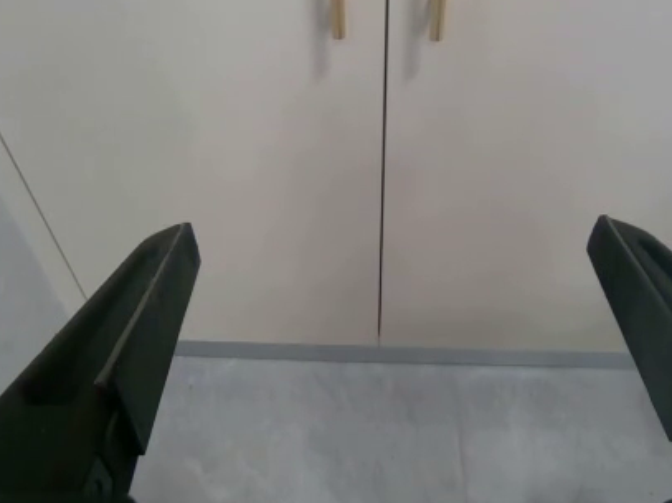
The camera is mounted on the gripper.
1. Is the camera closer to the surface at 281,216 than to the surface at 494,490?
Yes
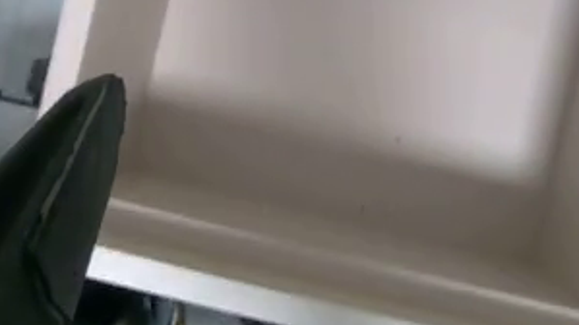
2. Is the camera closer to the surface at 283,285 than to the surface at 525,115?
Yes
